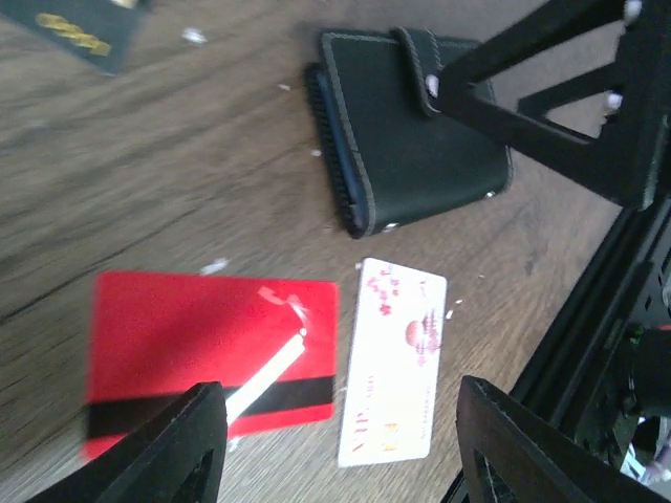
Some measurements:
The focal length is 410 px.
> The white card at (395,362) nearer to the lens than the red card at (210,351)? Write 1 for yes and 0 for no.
0
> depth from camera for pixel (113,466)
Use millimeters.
58 millimeters
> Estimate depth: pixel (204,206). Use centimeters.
13.7 centimeters
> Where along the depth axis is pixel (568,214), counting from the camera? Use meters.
0.288 meters
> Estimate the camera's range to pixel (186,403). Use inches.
3.1 inches
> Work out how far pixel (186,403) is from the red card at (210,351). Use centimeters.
5.9 centimeters
